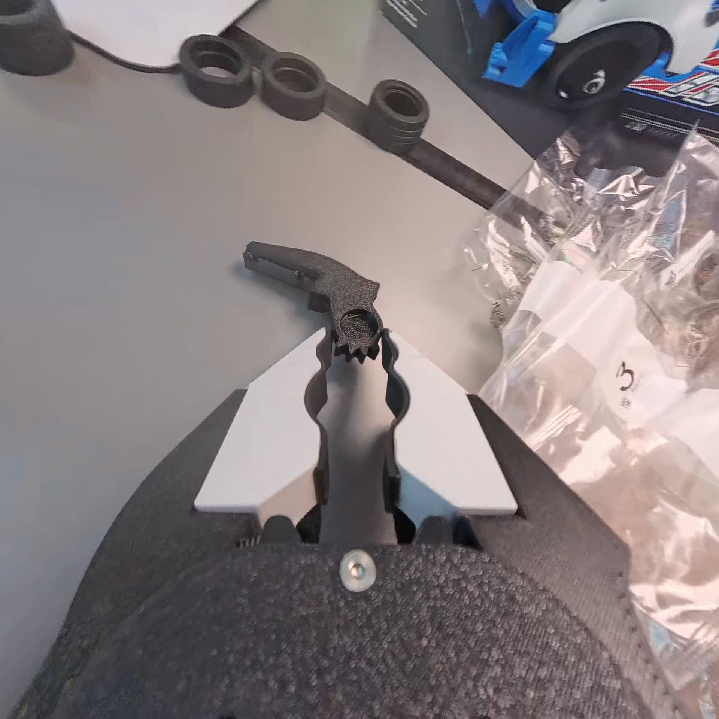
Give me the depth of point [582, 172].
~10 inches
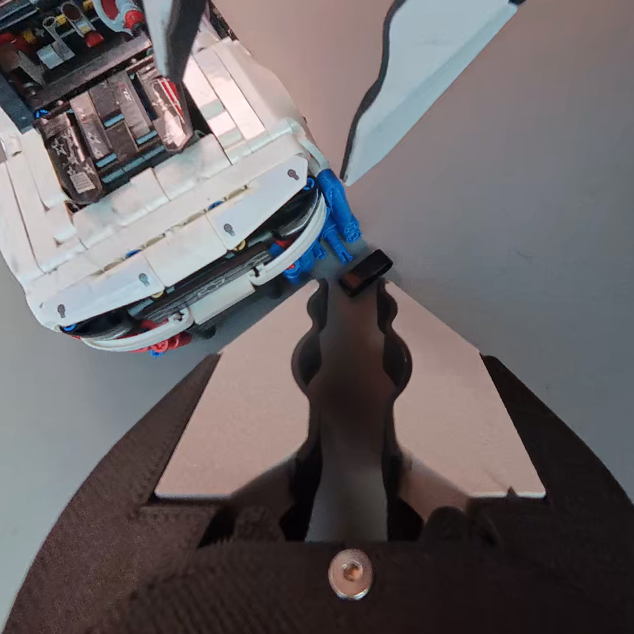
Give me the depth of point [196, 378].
~4 inches
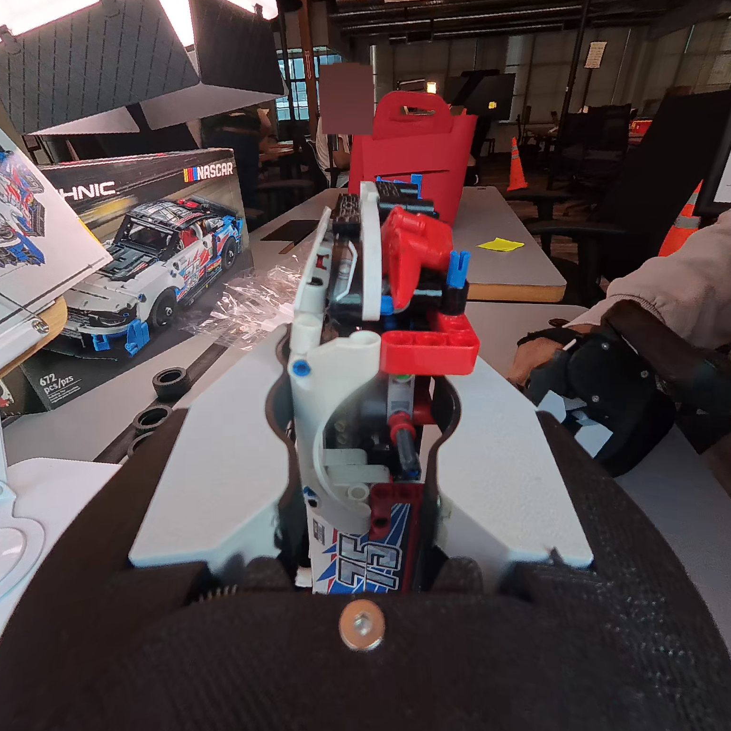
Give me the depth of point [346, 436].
~5 inches
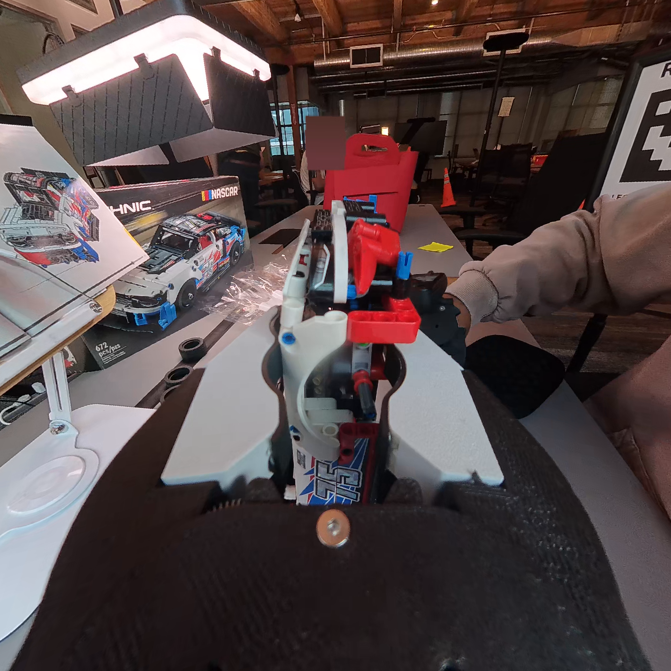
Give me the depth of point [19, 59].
~120 inches
